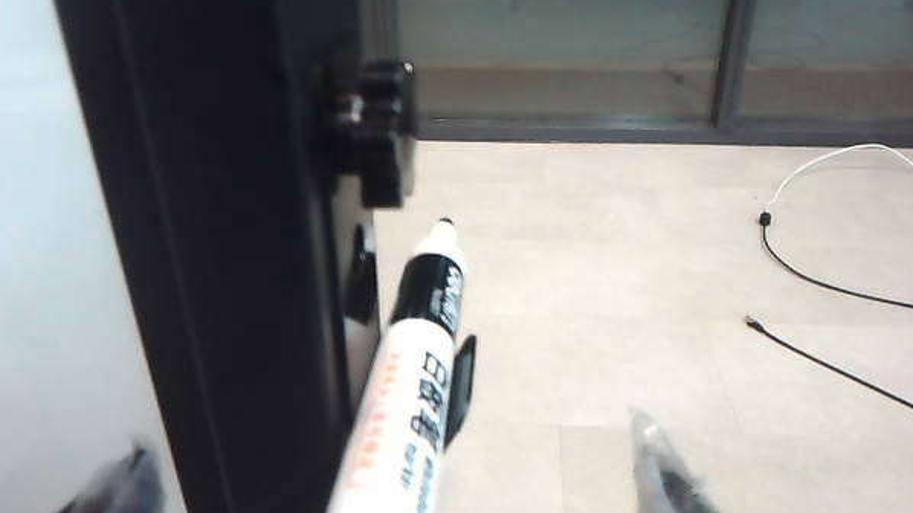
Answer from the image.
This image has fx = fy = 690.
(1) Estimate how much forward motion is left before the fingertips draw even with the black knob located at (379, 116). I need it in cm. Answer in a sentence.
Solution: Ignoring sideways offset, the black knob located at (379, 116) is ahead of the fingertips along the gripper's pointing direction by 2.6cm.
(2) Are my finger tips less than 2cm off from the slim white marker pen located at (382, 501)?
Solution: Yes
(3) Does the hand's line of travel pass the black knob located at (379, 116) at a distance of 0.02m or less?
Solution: No
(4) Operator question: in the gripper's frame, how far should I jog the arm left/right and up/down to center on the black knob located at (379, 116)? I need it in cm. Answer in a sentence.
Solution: To center the black knob located at (379, 116) on the tool axis, the gripper moves 0.3cm left and 3.9cm up.
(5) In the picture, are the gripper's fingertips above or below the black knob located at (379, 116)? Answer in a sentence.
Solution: The gripper's fingertips appear below the black knob located at (379, 116) in the picture.
